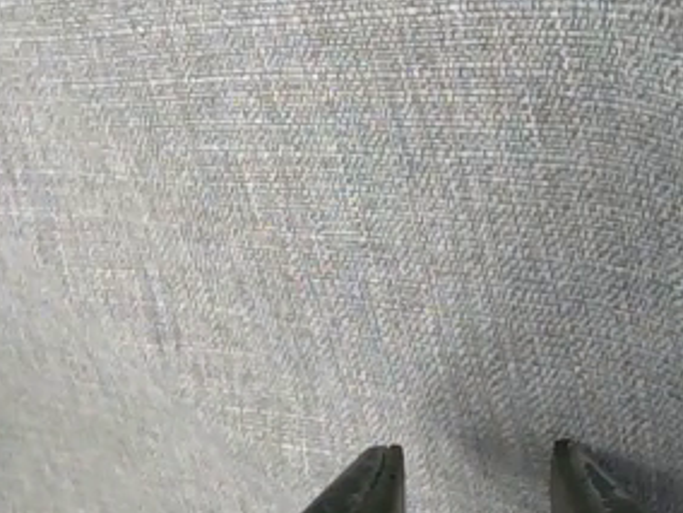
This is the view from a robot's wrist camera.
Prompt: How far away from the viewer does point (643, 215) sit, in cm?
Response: Depth: 11.9 cm.

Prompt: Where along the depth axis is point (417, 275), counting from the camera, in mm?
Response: It's about 148 mm away.

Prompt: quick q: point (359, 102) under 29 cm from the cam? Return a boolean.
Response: true

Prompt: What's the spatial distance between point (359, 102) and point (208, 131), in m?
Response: Around 0.033 m.

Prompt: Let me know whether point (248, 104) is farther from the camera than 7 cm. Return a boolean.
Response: true

